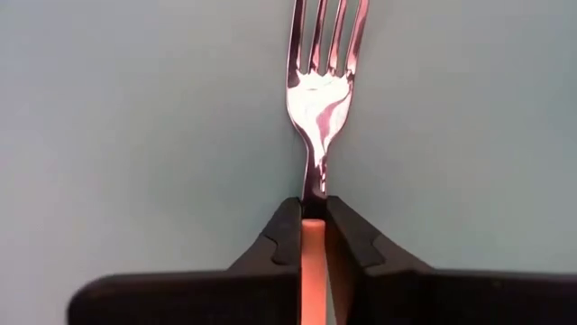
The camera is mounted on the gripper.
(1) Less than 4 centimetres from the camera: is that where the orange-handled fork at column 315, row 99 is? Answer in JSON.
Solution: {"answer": false}
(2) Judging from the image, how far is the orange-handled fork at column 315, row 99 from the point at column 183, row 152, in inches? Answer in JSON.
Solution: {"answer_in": 2.0}
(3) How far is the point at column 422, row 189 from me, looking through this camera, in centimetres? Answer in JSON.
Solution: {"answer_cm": 11.6}
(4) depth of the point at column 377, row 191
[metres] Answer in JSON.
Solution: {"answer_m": 0.115}
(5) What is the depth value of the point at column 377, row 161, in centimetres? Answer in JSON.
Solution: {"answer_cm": 11.3}
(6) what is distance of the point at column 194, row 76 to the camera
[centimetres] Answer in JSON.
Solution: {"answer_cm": 10.2}
